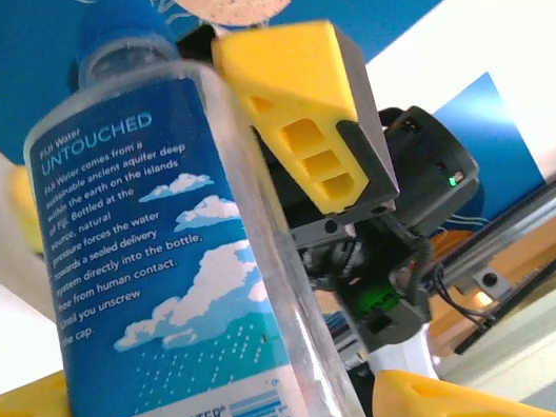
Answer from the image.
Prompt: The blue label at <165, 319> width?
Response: Looks like 3.9 centimeters.

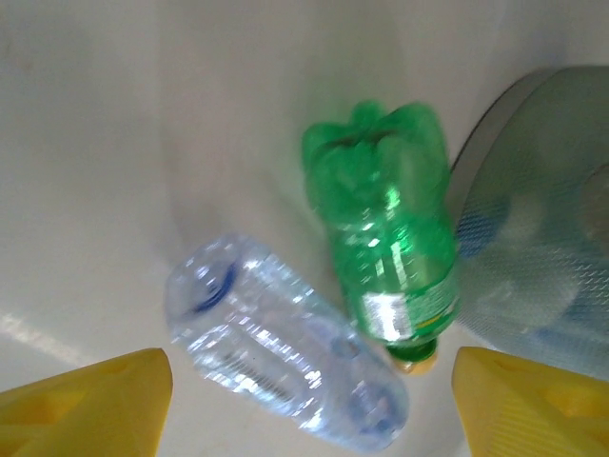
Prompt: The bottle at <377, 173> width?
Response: Looks like 5.4 centimeters.

